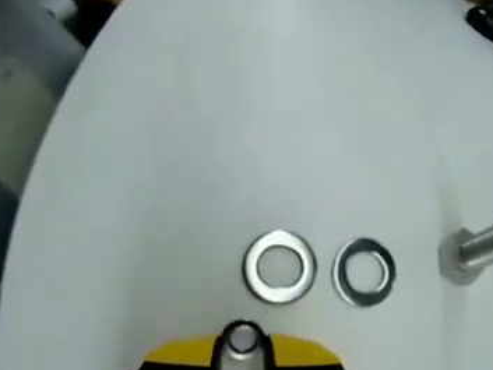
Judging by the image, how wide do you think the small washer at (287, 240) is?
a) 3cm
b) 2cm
a
